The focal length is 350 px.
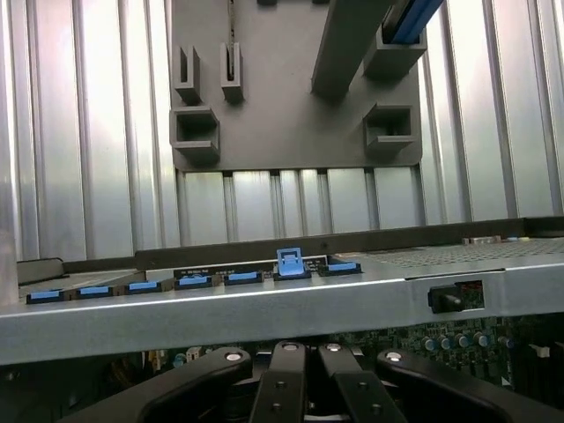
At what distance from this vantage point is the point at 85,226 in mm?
285

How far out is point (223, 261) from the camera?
0.273 meters

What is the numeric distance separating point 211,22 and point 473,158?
25.2cm

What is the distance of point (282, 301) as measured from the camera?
11.9cm

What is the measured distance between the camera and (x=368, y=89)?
0.294m

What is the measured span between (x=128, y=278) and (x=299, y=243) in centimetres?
12.6

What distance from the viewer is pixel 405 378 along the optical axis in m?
0.094

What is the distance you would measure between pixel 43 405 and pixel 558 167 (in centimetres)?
39.2

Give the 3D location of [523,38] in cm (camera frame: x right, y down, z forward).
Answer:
(21.3, -15.6, 30.2)

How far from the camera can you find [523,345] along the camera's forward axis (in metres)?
0.262

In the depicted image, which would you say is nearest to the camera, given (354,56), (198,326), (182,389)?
(182,389)

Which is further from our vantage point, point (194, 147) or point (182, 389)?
point (194, 147)

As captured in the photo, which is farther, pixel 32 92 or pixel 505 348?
pixel 32 92

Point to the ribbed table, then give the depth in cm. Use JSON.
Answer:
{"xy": [88, 133], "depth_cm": 29.2}

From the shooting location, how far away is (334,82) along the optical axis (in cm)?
27.0

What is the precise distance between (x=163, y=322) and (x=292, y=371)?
0.165 ft

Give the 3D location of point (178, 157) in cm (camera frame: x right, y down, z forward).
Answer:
(-8.5, -4.9, 28.7)

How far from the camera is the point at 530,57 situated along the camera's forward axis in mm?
300
